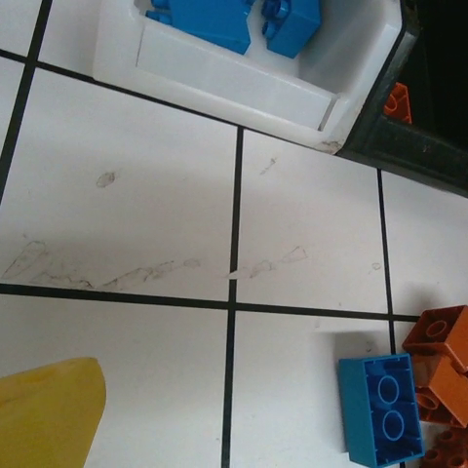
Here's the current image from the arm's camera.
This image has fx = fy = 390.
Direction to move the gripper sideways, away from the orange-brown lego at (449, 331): left.
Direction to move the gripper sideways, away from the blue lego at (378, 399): left.
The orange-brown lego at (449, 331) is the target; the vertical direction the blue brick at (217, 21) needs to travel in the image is down.
